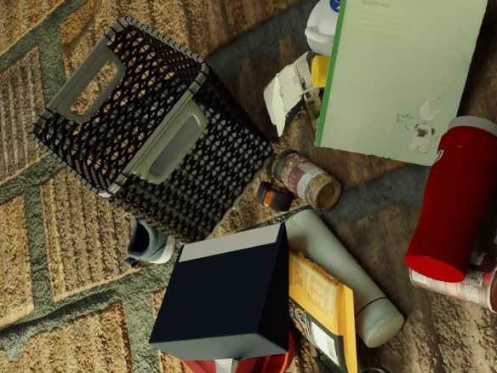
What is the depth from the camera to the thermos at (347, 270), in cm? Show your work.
Edges: (291, 215), (391, 339)
Actual size across the line of sight ≈ 23.3 cm
Size in pixels = √((391 - 291)² + (339 - 215)²) = 159 px
Focal length ≈ 780 px
Distance from the camera = focal length × actual size / size in pixels = 780 × 23.3 / 159 = 114.3 cm
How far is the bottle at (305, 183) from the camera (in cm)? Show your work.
Edges: (274, 157), (338, 201)
Actual size across the line of sight ≈ 11.9 cm
Size in pixels = √((338 - 274)² + (201 - 157)²) = 78 px
Distance from the camera = focal length × actual size / size in pixels = 780 × 11.9 / 78 = 119.0 cm
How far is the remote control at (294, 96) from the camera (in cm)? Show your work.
Edges: (297, 58), (282, 135)
Actual size across the line of sight ≈ 12.6 cm
Size in pixels = √((297 - 282)² + (135 - 58)²) = 78 px
Distance from the camera = focal length × actual size / size in pixels = 780 × 12.6 / 78 = 126.0 cm
